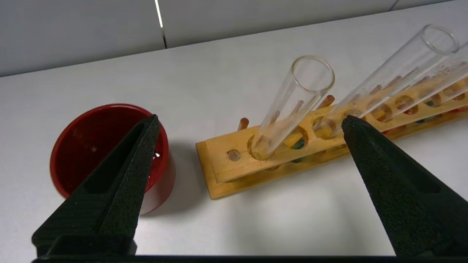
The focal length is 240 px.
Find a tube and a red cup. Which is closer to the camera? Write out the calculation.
Tube: pixel (433, 44), depth ≈ 11.4 cm
Red cup: pixel (91, 135), depth ≈ 19.6 cm
Depths: 11.4 < 19.6
Closer to the camera: tube
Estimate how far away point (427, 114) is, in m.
0.219
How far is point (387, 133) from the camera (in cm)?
29.0
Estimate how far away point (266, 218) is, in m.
0.246
